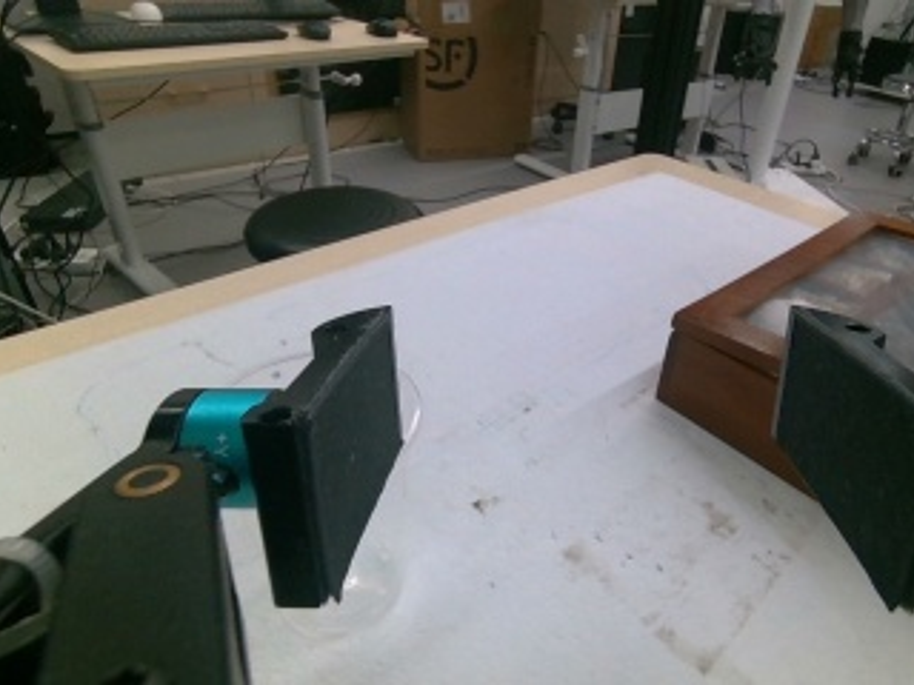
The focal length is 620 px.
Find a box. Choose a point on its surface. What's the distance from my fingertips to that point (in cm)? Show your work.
Where the fingertips would meet: pixel (589, 353), depth ≈ 11.2 cm
Box: pixel (469, 78), depth ≈ 250.5 cm
Forward = object depth - fingertip depth = 250.5 - 11.2 = 239.3 cm
Right of the fingertips ≈ -27.2 cm
Down from the fingertips ≈ -107.2 cm
Distance = √(forward² + right² + down²) = √(239.3² + (-27.2)² + (-107.2)²) = 263.6 cm
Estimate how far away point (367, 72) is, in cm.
250.0
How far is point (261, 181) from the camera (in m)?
2.383
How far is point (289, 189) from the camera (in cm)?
233.9
